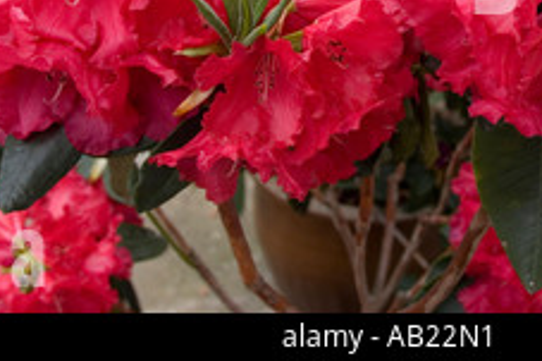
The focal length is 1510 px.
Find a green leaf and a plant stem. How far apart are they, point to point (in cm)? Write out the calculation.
Green leaf: at (538, 197), depth ~ 58.4 cm
Plant stem: at (249, 261), depth ~ 71.6 cm
Gap in the image plane ~ 13.4 cm
Depth gap = 71.6 - 58.4 = 13.2 cm
Distance = sqrt(gap in the image plane**2 + depth gap**2) = sqrt(13.4**2 + 13.2**2) = 18.8 cm
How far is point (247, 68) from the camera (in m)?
0.56
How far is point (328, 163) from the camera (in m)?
0.60
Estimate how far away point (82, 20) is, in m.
0.55
